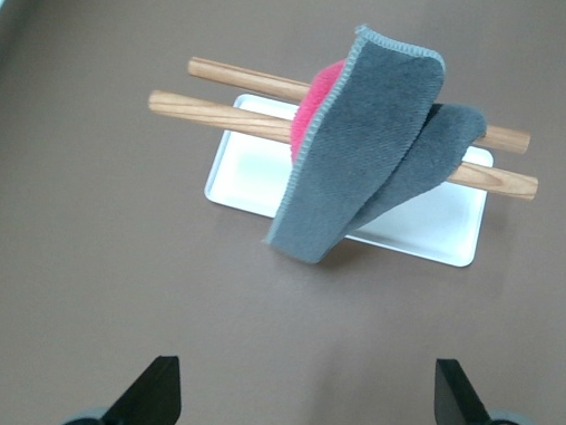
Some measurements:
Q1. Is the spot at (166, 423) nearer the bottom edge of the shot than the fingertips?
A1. Yes.

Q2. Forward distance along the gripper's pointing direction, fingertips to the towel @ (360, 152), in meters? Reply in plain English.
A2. The towel @ (360, 152) lies ahead of the gripper tips, along the gripper axis, by 0.087 m.

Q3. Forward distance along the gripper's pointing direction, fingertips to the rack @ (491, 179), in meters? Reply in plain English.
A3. The rack @ (491, 179) lies ahead of the gripper tips, along the gripper axis, by 0.089 m.

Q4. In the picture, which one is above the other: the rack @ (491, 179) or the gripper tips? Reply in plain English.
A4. The rack @ (491, 179) appears above the gripper tips in the picture.

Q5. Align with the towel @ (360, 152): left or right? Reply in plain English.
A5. In this image, the towel @ (360, 152) sits on the gripper's right.

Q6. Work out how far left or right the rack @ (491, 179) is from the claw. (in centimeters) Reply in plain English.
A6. Lining my fingers up with the rack @ (491, 179) takes a sideways move of 9.9 cm right.

